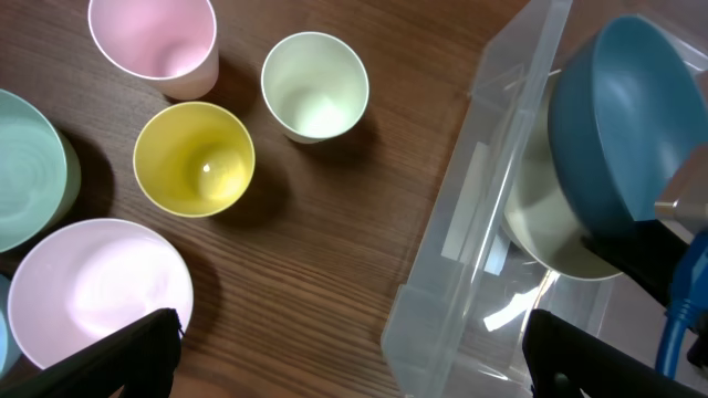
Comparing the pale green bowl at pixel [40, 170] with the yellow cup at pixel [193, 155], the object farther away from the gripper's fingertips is the pale green bowl.
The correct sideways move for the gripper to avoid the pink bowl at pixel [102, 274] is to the right.
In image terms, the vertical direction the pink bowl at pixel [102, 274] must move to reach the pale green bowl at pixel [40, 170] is up.
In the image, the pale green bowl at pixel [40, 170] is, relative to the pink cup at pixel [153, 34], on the left.
